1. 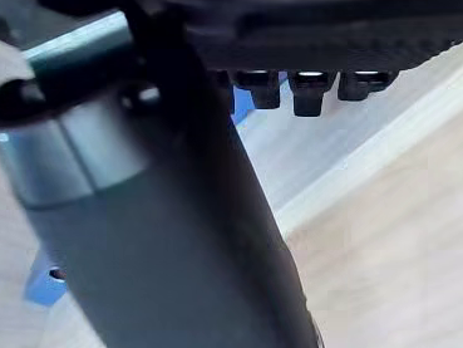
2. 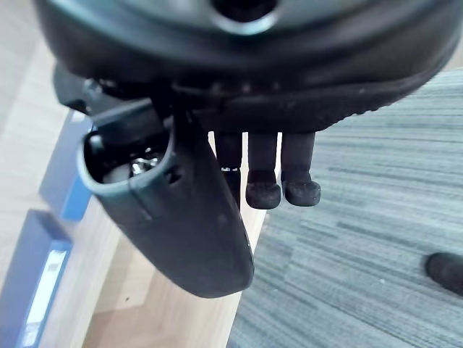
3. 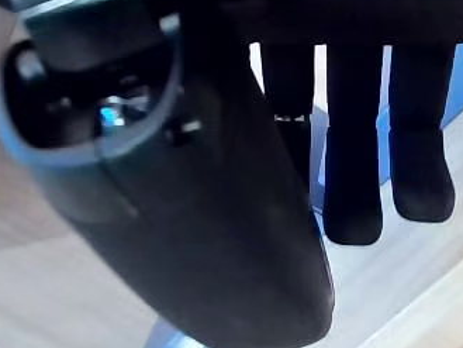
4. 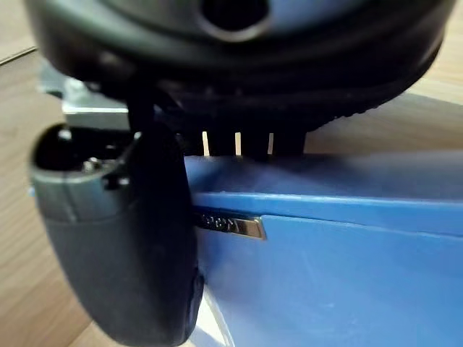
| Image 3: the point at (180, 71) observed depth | 5.1 cm |
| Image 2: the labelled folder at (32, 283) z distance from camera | 39.4 cm |
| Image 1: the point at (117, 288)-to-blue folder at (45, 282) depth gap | 40.0 cm |
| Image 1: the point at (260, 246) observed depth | 6.1 cm |
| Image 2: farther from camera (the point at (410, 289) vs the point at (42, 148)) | the point at (42, 148) |
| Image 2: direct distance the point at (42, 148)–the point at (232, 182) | 63.1 cm |
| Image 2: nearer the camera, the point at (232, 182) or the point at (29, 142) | the point at (232, 182) |
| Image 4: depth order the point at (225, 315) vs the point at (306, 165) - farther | the point at (225, 315) |
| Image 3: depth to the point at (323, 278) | 8.4 cm |
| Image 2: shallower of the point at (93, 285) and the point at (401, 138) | the point at (93, 285) |
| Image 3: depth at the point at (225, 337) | 8.5 cm |
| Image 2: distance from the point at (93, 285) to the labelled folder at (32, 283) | 15.9 cm |
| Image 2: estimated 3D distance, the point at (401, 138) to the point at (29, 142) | 90.0 cm |
